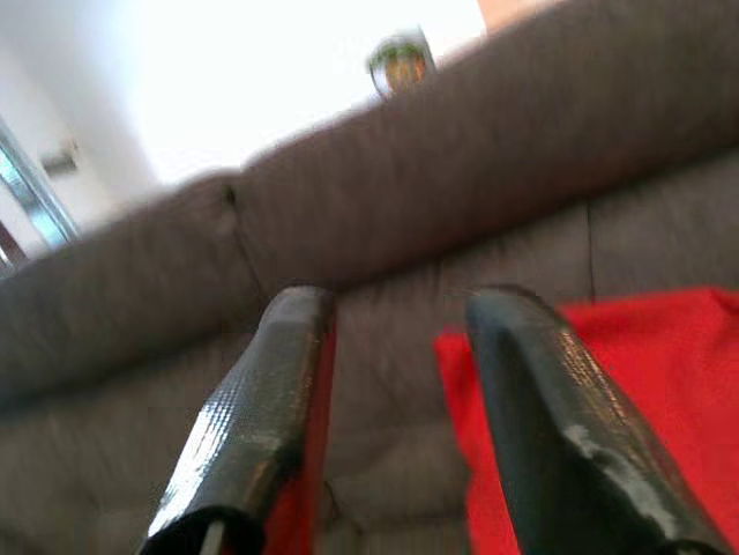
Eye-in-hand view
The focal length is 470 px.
Question: How far apart are the spot at pixel <415, 165> and the spot at pixel <361, 238> in real space, point to point?
[A] 21 centimeters [B] 11 centimeters
Answer: B

Question: How far apart are the spot at pixel <517, 298> and the spot at pixel <547, 104> in real space, point to point?
[A] 45 centimeters [B] 29 centimeters
Answer: A

Question: How far apart are the spot at pixel <682, 400> and the spot at pixel <422, 207> in real space, point to point?
[A] 49 centimeters [B] 31 centimeters
Answer: B

Question: From this vantage point, how far off is the spot at pixel <415, 165>?
[A] 16 centimeters [B] 23 centimeters [C] 35 centimeters [D] 51 centimeters
Answer: D

Question: What's the camera depth reading for the spot at pixel <422, 207>?
[A] 53 centimeters [B] 115 centimeters
Answer: A

